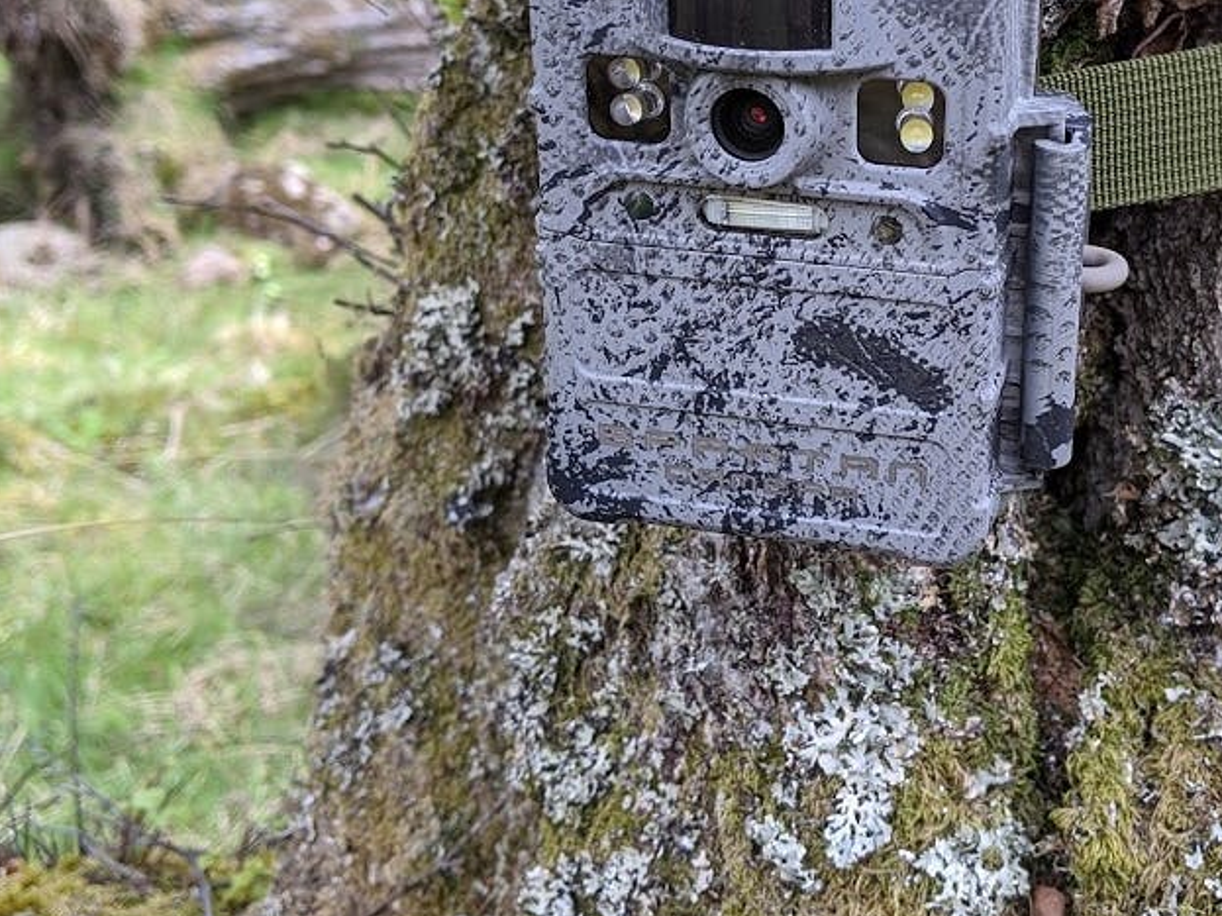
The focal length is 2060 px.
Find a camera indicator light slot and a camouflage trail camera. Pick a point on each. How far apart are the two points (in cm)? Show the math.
Camera indicator light slot: pixel (763, 216), depth ≈ 38.8 cm
Camouflage trail camera: pixel (799, 193), depth ≈ 38.5 cm
Offset in the image plane ≈ 0.8 cm
Depth offset = 38.8 − 38.5 = 0.3 cm
Distance = √(offset in the image plane² + depth offset²) = √(0.8² + 0.3²) = 0.9 cm
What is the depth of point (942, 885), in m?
0.42
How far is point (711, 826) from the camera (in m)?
0.43
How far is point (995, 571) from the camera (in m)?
0.42
